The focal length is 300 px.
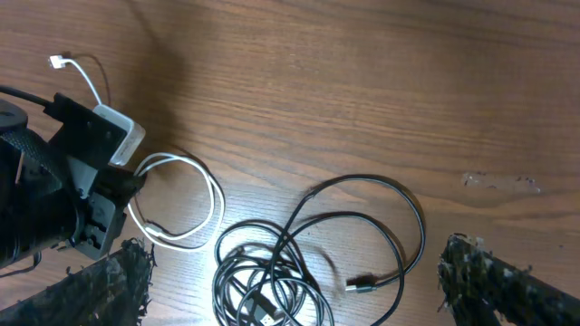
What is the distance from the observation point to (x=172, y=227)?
363mm

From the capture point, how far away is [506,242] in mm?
326

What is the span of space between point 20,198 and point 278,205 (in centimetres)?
23.1

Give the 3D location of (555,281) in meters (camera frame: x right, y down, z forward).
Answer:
(0.298, 0.133, 0.324)

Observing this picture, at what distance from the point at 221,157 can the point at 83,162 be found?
0.138 metres

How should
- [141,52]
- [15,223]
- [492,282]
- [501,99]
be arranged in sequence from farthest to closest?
1. [141,52]
2. [501,99]
3. [15,223]
4. [492,282]

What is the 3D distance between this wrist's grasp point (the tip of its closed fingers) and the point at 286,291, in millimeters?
286

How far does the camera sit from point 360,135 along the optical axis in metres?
0.330

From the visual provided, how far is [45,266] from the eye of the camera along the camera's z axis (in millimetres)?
385

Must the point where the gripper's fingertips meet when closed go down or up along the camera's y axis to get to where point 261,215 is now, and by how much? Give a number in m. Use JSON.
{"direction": "down", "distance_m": 0.030}

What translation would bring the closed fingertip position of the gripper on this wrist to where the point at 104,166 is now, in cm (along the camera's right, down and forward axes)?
(-15.9, -3.1, 16.1)

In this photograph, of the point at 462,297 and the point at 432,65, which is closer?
the point at 462,297

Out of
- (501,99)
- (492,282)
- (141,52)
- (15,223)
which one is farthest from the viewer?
(141,52)

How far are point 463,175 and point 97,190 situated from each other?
37.2 centimetres

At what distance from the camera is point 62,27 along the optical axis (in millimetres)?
352

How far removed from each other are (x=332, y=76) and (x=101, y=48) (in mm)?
278

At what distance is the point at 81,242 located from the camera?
26.8 centimetres

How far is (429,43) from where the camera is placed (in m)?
0.314

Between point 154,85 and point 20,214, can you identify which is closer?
point 20,214

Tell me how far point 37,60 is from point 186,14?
0.198m

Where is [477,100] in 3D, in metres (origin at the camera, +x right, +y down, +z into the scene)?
(0.205, -0.066, 0.315)

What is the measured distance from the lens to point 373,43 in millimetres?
320

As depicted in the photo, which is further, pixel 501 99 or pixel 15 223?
pixel 501 99

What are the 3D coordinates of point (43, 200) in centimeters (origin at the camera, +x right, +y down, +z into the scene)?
(-19.4, 3.1, 23.2)

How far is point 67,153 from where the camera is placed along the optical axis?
9.81 inches

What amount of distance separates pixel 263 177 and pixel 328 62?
14.9 centimetres

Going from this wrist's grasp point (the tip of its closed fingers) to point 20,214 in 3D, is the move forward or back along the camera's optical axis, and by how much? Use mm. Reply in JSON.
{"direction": "forward", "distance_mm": 118}
